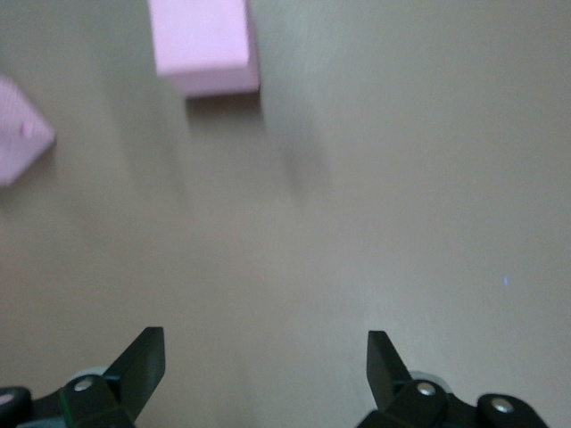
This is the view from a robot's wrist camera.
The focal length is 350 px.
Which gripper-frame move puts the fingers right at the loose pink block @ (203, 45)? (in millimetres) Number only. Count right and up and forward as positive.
[-46, 170, 78]
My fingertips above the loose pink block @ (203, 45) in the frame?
no
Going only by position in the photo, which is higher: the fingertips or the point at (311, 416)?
the fingertips
